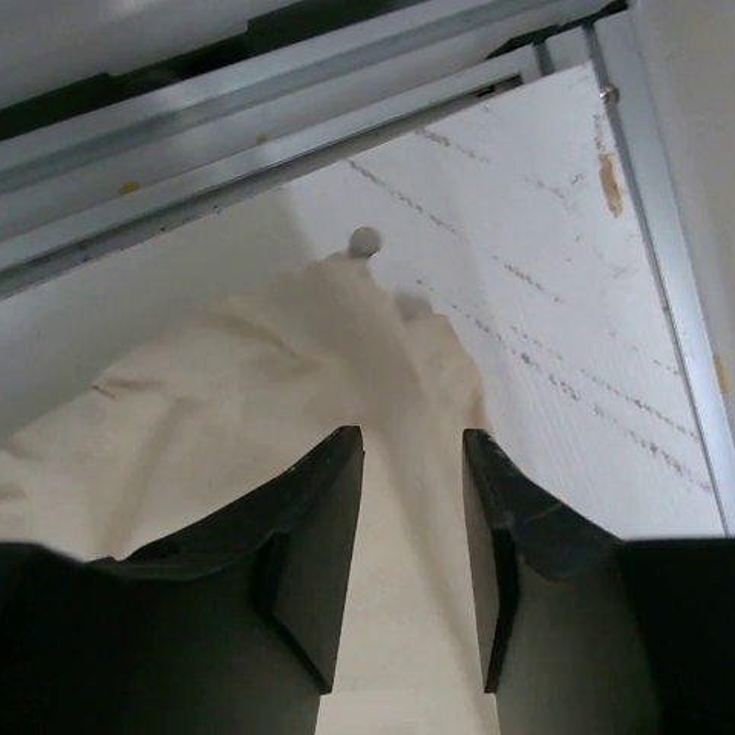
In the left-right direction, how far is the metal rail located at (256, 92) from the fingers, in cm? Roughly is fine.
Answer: From here, 7 centimeters to the left.
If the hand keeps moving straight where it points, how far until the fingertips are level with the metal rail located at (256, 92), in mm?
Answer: 155 millimeters.
